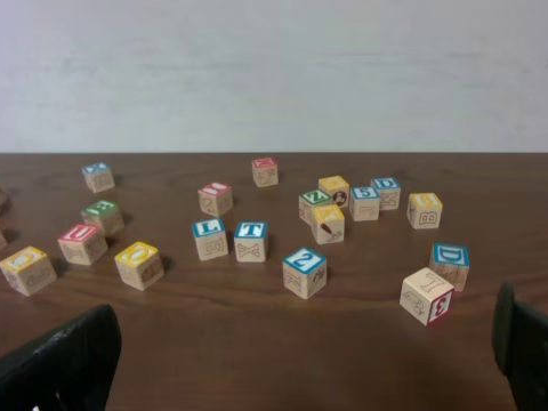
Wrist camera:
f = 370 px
Laterally, the pale wooden cube @ <26, 267> lies away from the gripper tips by 0.257 metres to the left.
Centering the tool tip on the red-lettered cube @ <82, 241> calls for a sideways translation of 0.224 metres to the left.
The fingertips would come level with the red-lettered cube @ <82, 241> after a forward move of 0.248 metres.
The forward offset of the pale wooden cube @ <26, 267> from the gripper's fingertips along the approach axis is 0.210 metres.
